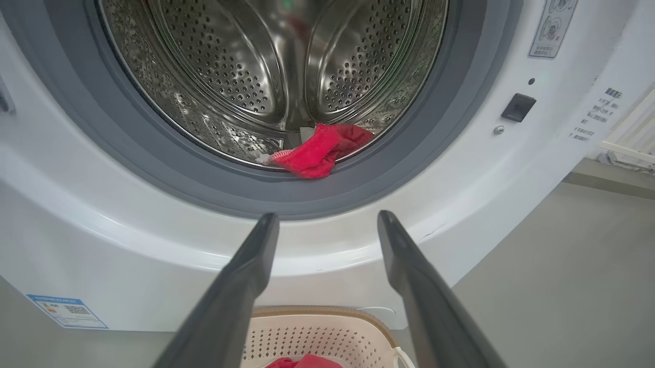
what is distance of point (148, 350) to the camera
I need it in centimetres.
40.6 cm
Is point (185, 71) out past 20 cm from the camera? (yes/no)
Yes
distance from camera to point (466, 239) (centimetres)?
31.2 cm
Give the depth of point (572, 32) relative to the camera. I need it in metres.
0.174 m
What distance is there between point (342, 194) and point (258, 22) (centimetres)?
40.2 cm
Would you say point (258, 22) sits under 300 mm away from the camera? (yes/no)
No
